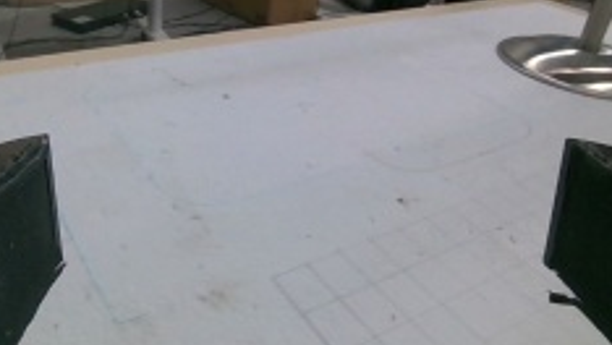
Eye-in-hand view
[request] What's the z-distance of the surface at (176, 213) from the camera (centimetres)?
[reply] 29.1 centimetres
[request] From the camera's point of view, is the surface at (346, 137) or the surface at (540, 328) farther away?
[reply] the surface at (346, 137)
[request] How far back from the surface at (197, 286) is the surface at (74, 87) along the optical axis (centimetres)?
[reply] 14.4 centimetres
